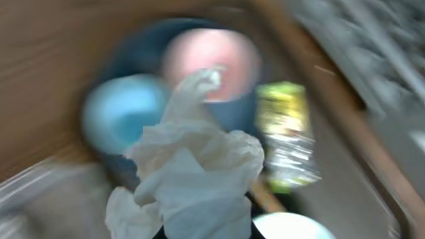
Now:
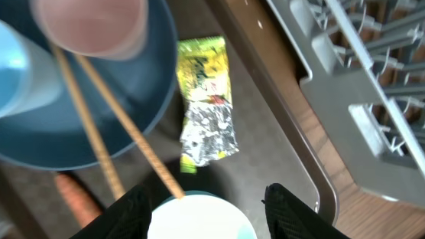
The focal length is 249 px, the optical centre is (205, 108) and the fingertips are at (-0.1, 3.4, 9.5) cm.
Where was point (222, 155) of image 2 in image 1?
[304, 182]
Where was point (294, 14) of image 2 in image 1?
[351, 59]
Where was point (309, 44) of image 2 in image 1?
[368, 82]
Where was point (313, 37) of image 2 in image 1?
[370, 77]
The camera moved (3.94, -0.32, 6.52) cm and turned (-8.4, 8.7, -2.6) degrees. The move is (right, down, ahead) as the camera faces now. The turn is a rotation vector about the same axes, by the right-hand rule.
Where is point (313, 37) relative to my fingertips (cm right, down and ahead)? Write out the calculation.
In image 1: (370, 77)
Lens distortion: small
Corrected for the turn = (370, 77) rotated by (8.4, -8.7, 2.6) degrees = (325, 50)
Disparity in y = 50 - 37 = 13 px
Pixels from centre = 50 - 108 = -58 px
Depth = (focal length · move down - pixels from centre · move ahead) / disparity = (249 · (-0.32) - (-58) · 6.52) / 13 = (-79.68 - (-378.16)) / 13 = 298.48 / 13 = 23.0 cm
Right of the camera = (x - centre x) · depth / focal length = (313 - 205) · 23.0 / 249 = 10.0 cm
Down from the camera = (y - centre y) · depth / focal length = (37 - 108) · 23.0 / 249 = -6.6 cm
Offset = (right, down, depth) - fingertips = (10.0, -6.6, 23.0) - (-0.1, 3.4, 9.5) = (10.1, -10.0, 13.5) cm
Would closing now pinch that exact spot? no
